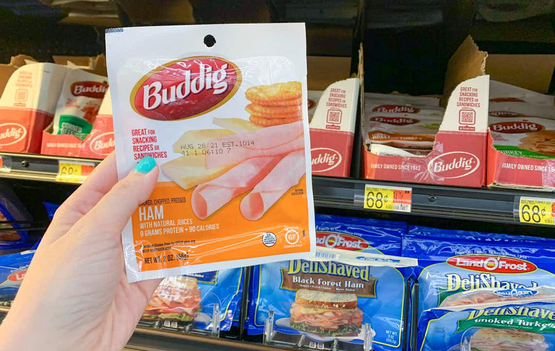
Question: depth from camera for the yellow price tag at column 388, row 198
Answer: 65.2 cm

Question: depth from camera for the cardboard display box at column 452, row 132
Answer: 64.6 cm

Question: depth from camera for point column 553, row 267
Answer: 71.3 cm

Question: depth from camera for point column 2, row 231
Answer: 92.4 cm

Question: depth from camera for point column 419, row 208
Answer: 64.4 cm

Question: depth from camera for point column 285, row 227
Answer: 54.8 cm

Question: Please give distance of point column 553, row 267 from the cardboard display box at column 452, row 132.
Answer: 25.4 cm

